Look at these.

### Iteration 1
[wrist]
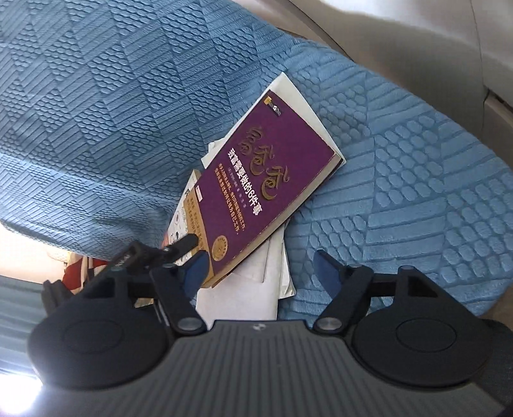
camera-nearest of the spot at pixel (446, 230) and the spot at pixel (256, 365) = spot at pixel (256, 365)

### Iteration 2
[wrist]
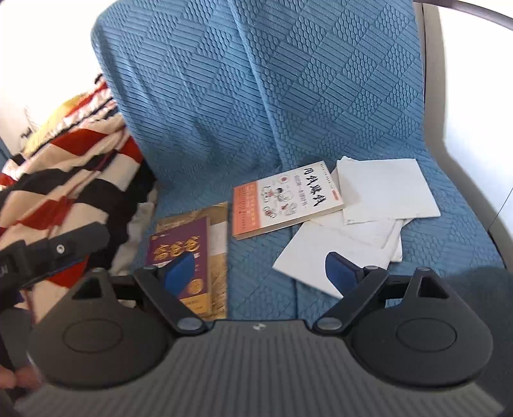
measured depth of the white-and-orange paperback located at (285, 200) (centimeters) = 46.6
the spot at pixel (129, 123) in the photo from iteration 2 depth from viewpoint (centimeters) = 50.5
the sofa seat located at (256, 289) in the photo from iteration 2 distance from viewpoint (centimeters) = 35.9
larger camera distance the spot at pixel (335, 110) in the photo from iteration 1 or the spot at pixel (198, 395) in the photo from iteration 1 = spot at pixel (335, 110) in the photo from iteration 1
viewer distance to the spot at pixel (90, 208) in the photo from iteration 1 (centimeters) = 41.5
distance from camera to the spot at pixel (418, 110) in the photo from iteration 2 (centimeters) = 40.6
